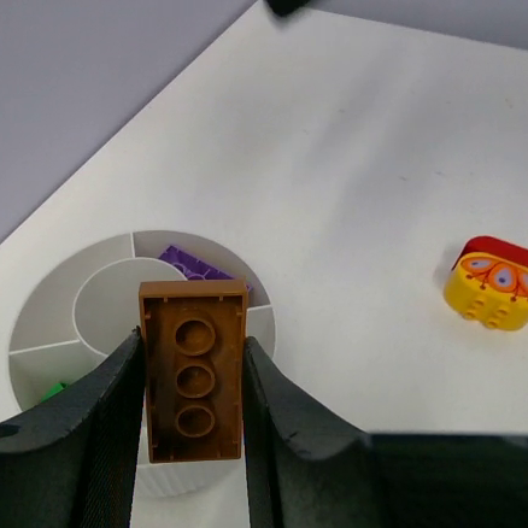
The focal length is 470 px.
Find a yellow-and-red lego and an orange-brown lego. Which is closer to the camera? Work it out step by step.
Yellow-and-red lego: at (497, 286), depth ≈ 33.7 cm
Orange-brown lego: at (194, 320), depth ≈ 13.8 cm
Compare the depths: 13.8 < 33.7
Closer to the camera: orange-brown lego
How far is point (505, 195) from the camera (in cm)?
43.1
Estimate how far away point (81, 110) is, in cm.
46.5
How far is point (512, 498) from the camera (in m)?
0.031
